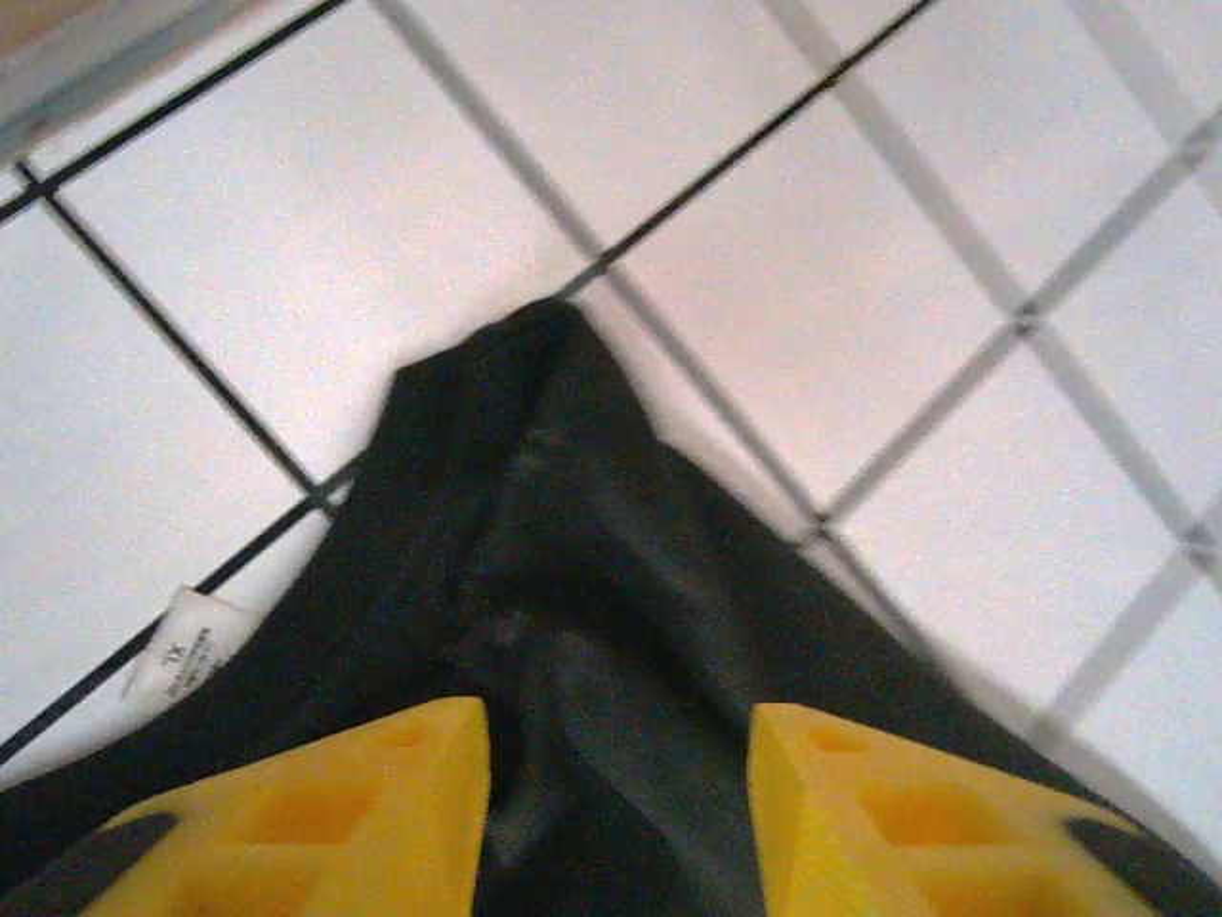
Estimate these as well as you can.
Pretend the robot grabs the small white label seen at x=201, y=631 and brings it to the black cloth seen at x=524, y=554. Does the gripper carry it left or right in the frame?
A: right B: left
A: right
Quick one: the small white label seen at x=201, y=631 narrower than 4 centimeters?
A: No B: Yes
B: Yes
